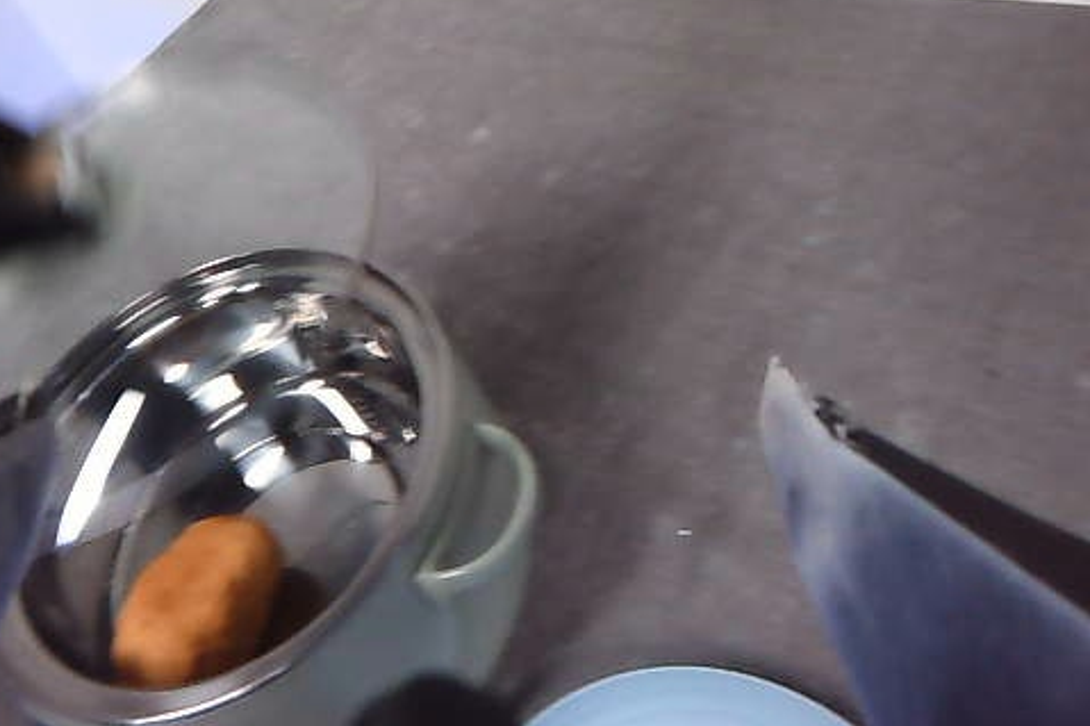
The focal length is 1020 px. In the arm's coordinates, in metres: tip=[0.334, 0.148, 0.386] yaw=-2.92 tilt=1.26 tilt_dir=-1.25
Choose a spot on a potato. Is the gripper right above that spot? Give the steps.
Potato: pixel (199, 597)
Where the gripper would land: below the picture
Error right in the picture ~ -0.177 m
Error up in the picture ~ 0.151 m
Picture right, in the arm's axes = (cos(yaw), sin(yaw)) = (cos(-2.92), sin(-2.92)) = (-0.976, -0.220)
Picture up, in the arm's axes = (-sin(yaw), cos(yaw)) = (0.220, -0.976)
Move = error right * picture right + error up * picture up = -0.177 * (-0.976, -0.220) + 0.151 * (0.220, -0.976) = (0.206, -0.108) m
Goal = tip + move = (0.334, 0.148) + (0.206, -0.108) = (0.540, 0.040) m
Distance to move = sqrt(0.206**2 + (-0.108)**2) = 0.233 m
Lined up (within 0.02 m)? 0.233 >= 0.02, so no
